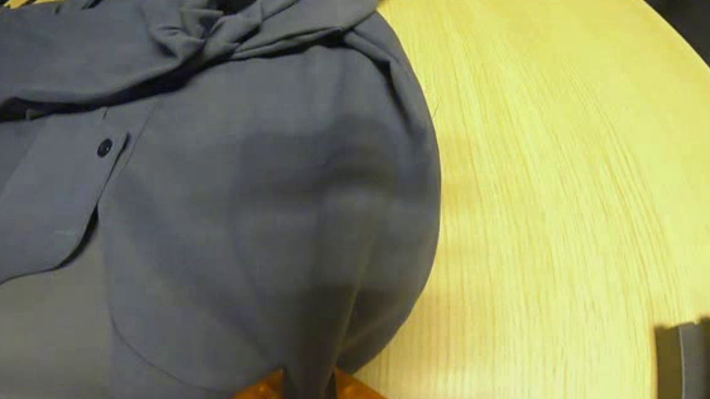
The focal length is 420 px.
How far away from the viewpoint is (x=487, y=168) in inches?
8.92

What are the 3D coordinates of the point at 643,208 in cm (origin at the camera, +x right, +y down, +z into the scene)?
(18.4, 0.6, 20.8)

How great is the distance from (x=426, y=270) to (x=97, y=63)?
0.299 m

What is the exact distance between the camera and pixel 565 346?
15.7 cm

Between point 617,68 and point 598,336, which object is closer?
point 598,336

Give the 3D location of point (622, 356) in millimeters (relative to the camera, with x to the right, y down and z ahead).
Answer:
(135, 85, 152)

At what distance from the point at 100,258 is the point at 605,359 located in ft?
0.831

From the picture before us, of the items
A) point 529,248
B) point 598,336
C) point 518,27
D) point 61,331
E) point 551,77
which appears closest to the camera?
point 61,331

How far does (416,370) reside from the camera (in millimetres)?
151

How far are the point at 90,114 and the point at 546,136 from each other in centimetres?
31.5

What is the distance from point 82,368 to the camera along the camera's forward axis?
5.13 inches

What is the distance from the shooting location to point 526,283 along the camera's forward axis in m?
0.179

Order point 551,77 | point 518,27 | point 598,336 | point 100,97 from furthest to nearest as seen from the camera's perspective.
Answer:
point 518,27, point 551,77, point 100,97, point 598,336

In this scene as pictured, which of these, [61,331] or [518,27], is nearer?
[61,331]

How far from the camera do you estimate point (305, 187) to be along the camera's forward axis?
0.628 ft

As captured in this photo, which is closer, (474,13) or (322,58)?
(322,58)

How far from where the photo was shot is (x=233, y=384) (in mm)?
132

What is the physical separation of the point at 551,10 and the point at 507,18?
68mm

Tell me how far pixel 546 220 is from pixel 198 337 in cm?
18.5

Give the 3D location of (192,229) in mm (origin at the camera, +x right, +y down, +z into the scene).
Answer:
(-76, 16, 179)

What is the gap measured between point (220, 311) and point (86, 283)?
0.073 meters

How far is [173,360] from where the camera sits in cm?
13.7

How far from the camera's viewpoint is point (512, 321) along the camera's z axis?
16.5 cm
